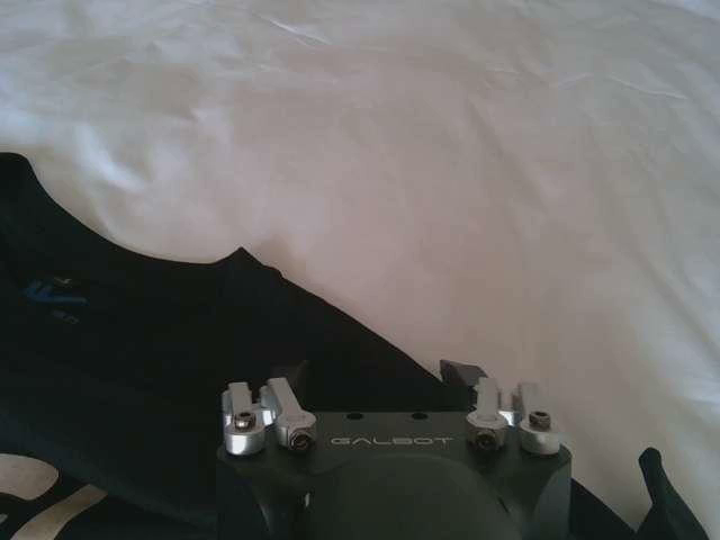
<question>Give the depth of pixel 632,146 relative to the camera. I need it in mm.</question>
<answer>365 millimetres</answer>
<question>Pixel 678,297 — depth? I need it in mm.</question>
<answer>265 millimetres</answer>
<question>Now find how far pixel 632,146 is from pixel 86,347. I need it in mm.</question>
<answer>418 millimetres</answer>
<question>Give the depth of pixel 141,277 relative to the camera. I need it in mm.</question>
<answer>246 millimetres</answer>
